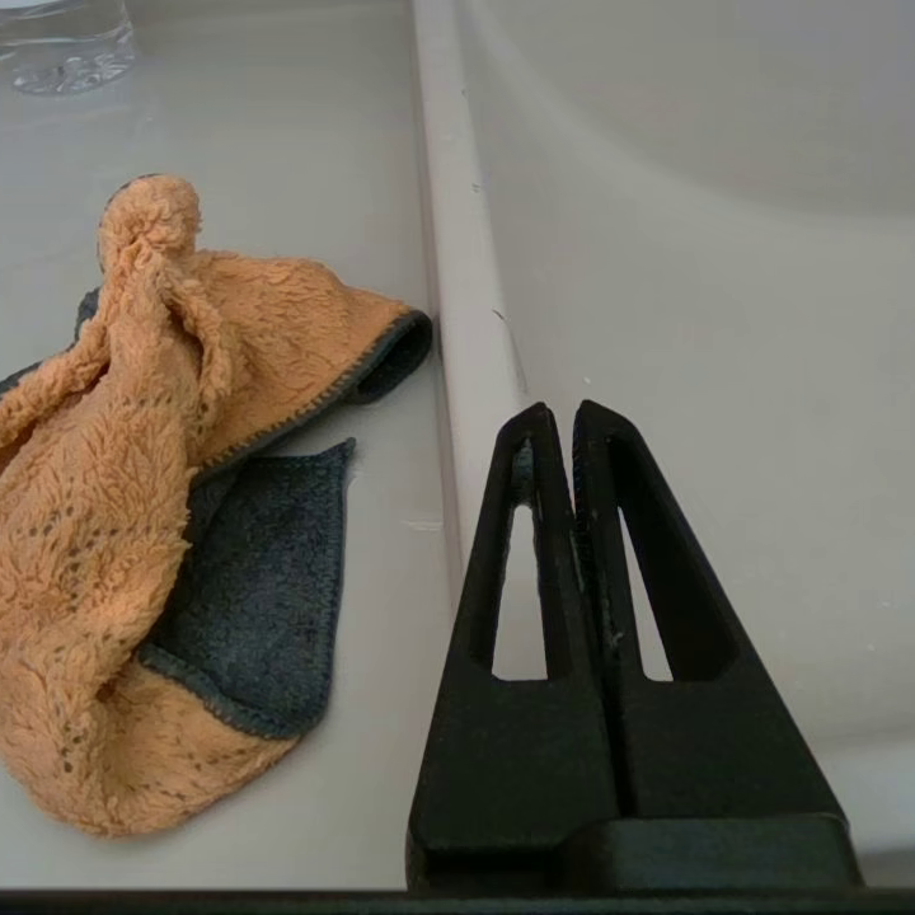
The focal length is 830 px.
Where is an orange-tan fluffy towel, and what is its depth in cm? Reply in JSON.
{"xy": [137, 620], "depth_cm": 17.8}
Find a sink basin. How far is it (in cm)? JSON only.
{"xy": [780, 201], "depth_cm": 37.9}
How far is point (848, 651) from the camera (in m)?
0.239
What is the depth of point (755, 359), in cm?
31.9
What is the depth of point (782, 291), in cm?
34.5
